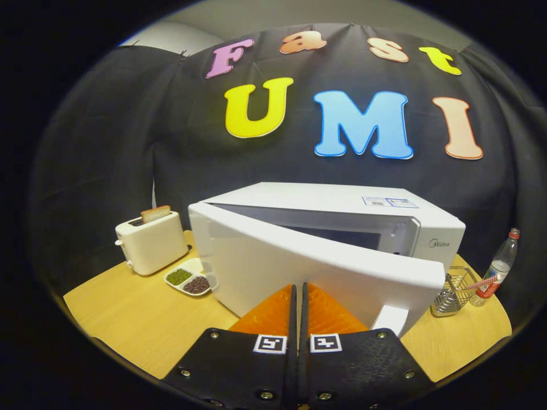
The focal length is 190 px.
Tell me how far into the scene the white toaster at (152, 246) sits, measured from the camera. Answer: 44.9 cm.
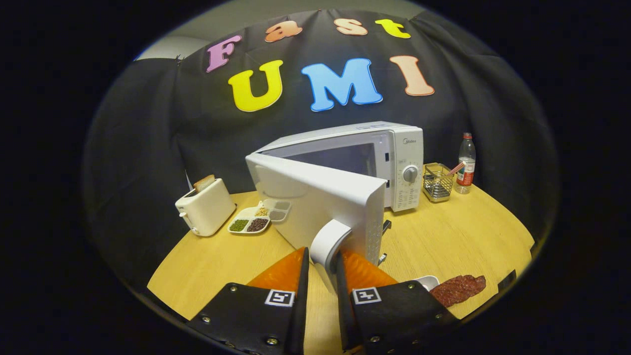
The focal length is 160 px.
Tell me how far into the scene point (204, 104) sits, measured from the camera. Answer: 69.4 cm.
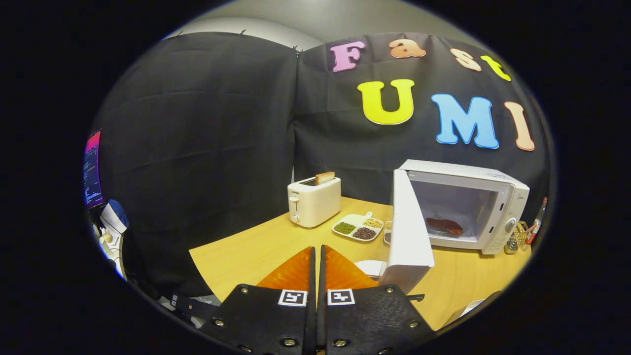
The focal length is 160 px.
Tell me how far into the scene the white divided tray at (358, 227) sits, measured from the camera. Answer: 51.2 cm.
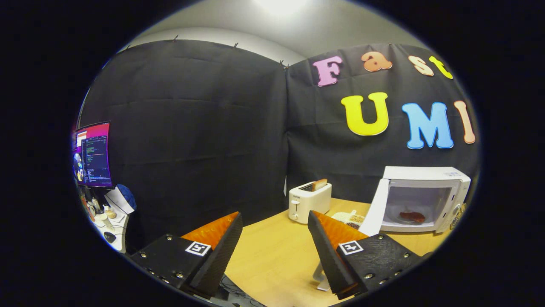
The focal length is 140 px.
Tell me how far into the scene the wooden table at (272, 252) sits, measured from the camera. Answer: 35.6 cm.
